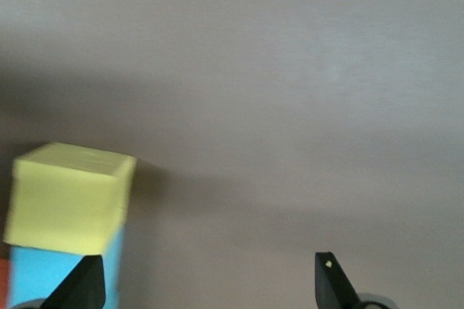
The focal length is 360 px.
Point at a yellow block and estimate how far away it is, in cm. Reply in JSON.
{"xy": [70, 190], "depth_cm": 22.8}
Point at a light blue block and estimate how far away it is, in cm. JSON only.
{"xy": [38, 269], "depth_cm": 23.5}
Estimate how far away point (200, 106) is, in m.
0.288
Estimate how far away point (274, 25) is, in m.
0.282
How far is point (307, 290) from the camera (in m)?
0.321
